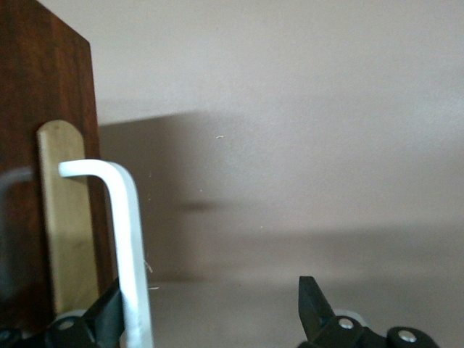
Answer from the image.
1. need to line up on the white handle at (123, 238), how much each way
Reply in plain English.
Jog 1.6 inches left and 1.4 inches up.
